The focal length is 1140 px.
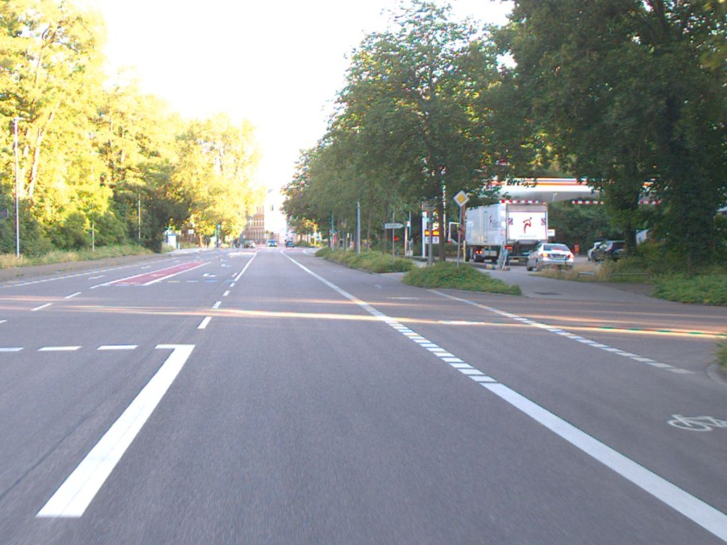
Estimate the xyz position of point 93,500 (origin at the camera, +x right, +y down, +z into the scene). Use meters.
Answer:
(-1.58, 1.28, 6.62)

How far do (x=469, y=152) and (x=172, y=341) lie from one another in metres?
23.9

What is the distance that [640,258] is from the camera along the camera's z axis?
47.1 m

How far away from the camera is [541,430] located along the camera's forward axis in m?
9.45

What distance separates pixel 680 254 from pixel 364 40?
572 inches

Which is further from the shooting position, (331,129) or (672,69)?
(331,129)

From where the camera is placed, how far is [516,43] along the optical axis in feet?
144

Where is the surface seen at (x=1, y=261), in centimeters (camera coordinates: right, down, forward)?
(-1963, -55, 6054)

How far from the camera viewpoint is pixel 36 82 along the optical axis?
75.7 meters

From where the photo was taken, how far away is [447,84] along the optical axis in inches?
1566

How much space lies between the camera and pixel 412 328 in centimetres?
2028

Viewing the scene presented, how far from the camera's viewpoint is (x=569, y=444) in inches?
347

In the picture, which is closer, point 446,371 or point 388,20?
point 446,371

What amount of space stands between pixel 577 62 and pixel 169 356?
2599cm

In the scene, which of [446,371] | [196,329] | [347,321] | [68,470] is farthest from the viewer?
[347,321]

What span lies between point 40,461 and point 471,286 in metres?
29.2

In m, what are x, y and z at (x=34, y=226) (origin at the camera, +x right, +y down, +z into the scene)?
(-21.38, -2.80, 72.58)

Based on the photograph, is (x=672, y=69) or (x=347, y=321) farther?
(x=672, y=69)

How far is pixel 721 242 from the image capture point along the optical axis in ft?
143

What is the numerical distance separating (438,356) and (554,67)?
2678cm

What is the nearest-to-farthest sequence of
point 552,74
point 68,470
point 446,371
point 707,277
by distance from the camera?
point 68,470, point 446,371, point 707,277, point 552,74

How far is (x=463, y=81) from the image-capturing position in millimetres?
42406

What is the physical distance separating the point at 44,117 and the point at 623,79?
163 ft
